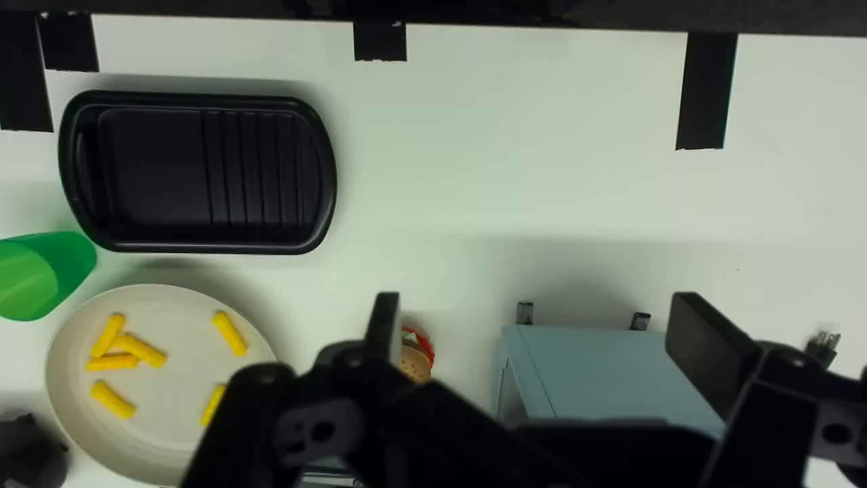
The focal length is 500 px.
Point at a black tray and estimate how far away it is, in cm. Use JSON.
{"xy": [162, 170], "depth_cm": 49.6}
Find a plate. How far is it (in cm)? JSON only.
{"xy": [179, 315], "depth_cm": 54.1}
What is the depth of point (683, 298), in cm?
15.1
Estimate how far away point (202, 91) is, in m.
0.478
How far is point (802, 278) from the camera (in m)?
0.561
